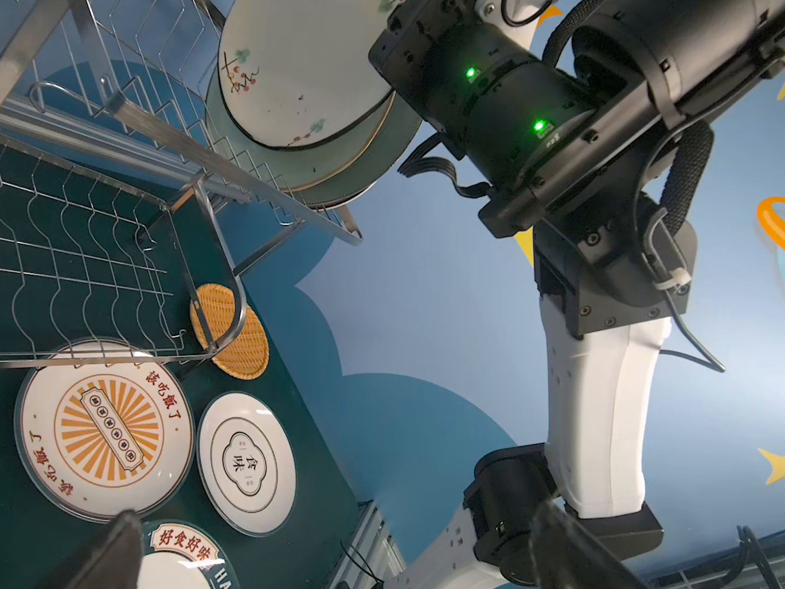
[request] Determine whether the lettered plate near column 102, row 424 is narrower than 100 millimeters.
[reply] nope
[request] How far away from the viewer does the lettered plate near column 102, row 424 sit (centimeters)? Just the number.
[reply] 42.6
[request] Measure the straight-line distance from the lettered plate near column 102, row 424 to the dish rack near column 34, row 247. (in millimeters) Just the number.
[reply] 207
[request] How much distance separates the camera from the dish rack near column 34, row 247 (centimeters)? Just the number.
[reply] 44.5
